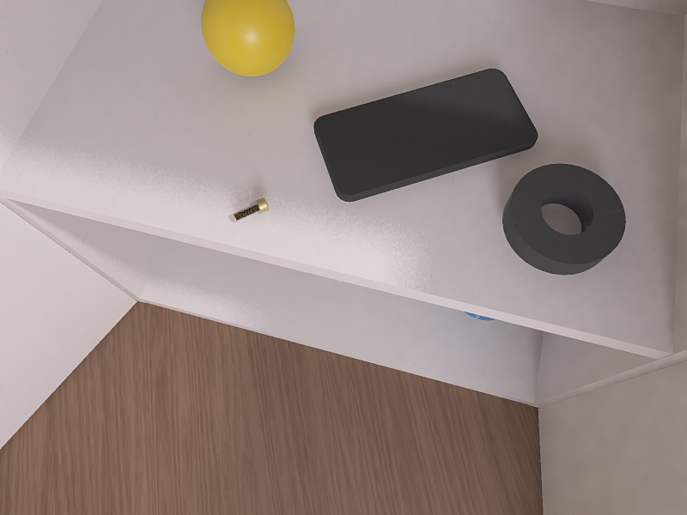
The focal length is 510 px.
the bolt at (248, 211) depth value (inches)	13
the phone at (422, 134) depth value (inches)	14
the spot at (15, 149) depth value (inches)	15
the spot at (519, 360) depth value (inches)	22
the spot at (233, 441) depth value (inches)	22
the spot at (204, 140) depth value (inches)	15
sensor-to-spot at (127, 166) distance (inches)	14
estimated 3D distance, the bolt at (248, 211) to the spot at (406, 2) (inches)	9
